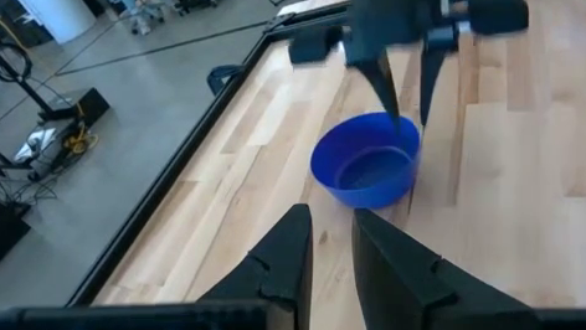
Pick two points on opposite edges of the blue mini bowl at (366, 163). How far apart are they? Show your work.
True span ≈ 11.4 cm
Edge pixels: (311, 160), (415, 160)
Span in pixels = 415 − 311 = 104 px
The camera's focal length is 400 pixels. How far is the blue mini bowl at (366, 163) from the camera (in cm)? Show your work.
Distance = focal length × true span / span in pixels = 400 × 11.4 / 104 = 43.8 cm
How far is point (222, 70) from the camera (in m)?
0.779
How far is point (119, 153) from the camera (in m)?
2.792
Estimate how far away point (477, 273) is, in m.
0.326
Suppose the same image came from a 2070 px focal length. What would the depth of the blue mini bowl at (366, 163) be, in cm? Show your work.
Distance = focal length × true span / span in pixels = 2070 × 11.4 / 104 = 226.9 cm
